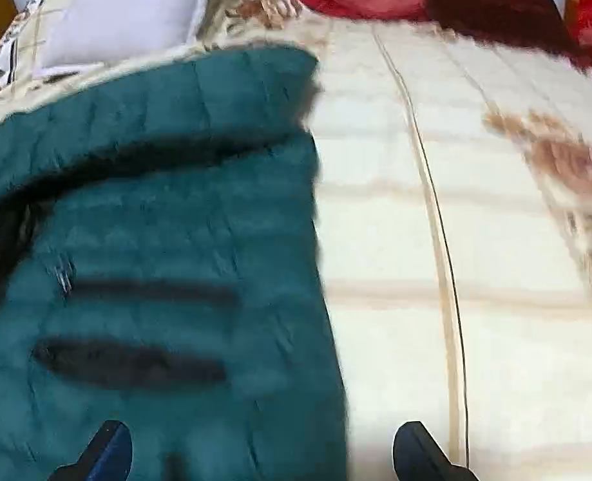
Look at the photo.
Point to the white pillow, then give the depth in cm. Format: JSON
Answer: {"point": [138, 7], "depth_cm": 73.1}
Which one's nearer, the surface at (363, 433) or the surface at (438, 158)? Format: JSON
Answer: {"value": "surface at (363, 433)"}
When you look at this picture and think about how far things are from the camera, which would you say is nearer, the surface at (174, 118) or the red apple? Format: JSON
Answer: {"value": null}
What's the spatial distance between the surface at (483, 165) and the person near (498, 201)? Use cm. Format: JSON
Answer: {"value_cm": null}
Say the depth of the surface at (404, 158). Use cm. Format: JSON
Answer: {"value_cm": 31.7}
